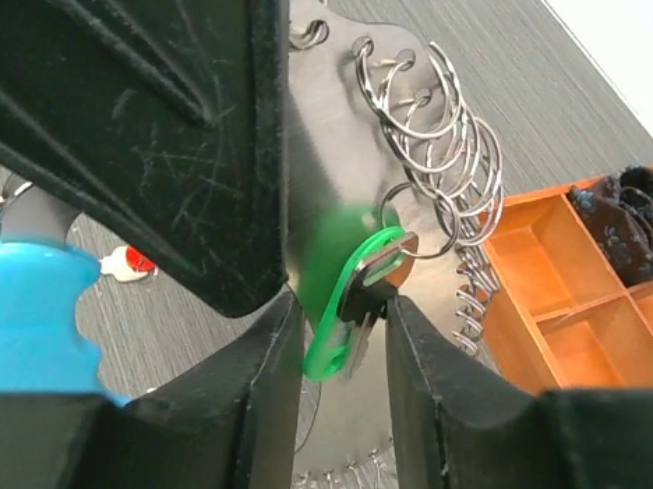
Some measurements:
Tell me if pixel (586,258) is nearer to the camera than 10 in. No.
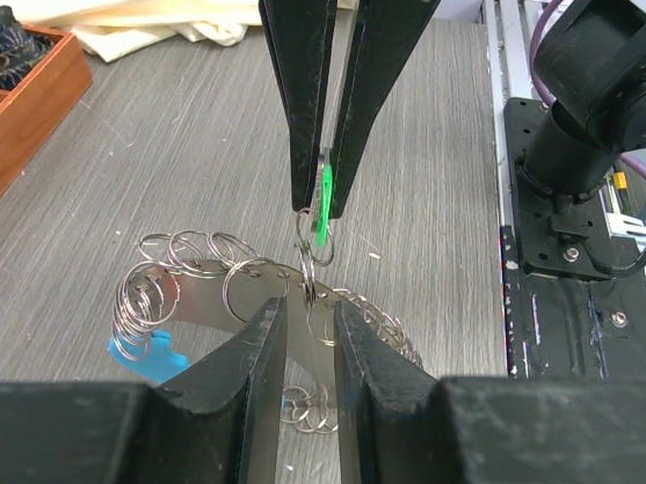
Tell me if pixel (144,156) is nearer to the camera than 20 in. Yes.
